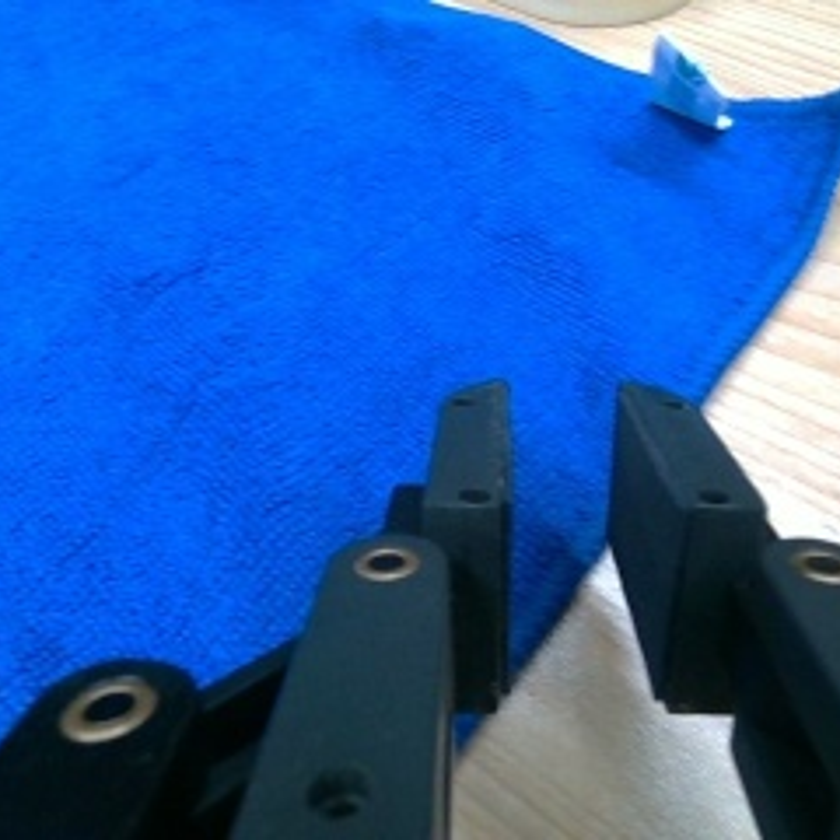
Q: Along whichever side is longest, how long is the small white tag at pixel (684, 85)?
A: 2.4 centimetres or so.
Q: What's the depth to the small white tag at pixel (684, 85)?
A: 17.7 centimetres or so.
